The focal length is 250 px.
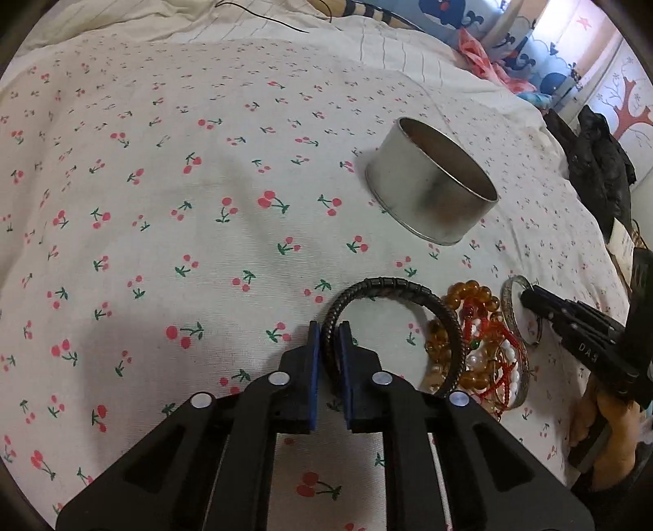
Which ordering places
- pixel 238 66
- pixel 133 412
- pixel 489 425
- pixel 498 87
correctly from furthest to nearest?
pixel 498 87 → pixel 238 66 → pixel 133 412 → pixel 489 425

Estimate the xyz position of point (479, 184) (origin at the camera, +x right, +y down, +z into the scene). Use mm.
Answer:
(131, -70, 175)

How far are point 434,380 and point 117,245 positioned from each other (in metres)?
0.20

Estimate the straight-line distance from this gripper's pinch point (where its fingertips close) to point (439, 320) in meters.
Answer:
0.07

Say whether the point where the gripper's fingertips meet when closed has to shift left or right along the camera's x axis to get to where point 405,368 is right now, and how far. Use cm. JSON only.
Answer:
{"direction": "right", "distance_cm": 4.3}

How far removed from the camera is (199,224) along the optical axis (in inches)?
5.00

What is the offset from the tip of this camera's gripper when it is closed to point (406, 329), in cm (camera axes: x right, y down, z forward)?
(4.6, 0.0, 0.1)

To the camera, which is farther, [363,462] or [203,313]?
[203,313]

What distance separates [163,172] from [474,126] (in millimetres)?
458

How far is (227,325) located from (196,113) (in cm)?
16.5

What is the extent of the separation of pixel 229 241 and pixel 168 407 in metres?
0.09

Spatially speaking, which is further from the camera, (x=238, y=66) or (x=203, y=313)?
(x=238, y=66)

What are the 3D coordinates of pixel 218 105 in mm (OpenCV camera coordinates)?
(-89, -134, 165)

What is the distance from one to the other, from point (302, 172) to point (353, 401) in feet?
0.45

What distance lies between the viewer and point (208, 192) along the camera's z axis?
13.4cm

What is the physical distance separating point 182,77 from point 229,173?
169 millimetres

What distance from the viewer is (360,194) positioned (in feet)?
0.54

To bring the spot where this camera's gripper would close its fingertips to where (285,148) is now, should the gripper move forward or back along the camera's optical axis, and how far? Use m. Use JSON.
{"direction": "forward", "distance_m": 0.034}

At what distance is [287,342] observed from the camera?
0.369ft

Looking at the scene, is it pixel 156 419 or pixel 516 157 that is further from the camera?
pixel 516 157

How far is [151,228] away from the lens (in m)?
0.12

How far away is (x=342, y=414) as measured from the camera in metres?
0.10

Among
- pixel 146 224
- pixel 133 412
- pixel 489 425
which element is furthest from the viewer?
pixel 146 224

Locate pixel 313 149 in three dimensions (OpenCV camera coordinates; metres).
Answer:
(-0.008, -0.088, 0.175)

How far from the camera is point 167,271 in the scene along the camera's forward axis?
111 millimetres

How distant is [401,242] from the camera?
15.5 cm

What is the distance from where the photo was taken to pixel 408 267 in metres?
0.15
